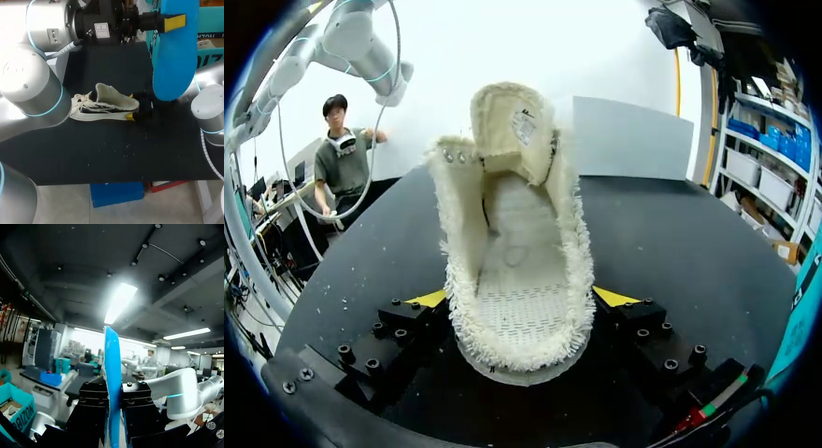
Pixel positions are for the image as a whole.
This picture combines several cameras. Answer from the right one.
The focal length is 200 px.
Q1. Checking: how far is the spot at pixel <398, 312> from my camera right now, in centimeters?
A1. 6.4cm

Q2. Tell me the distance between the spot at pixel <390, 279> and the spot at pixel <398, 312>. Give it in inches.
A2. 3.8in

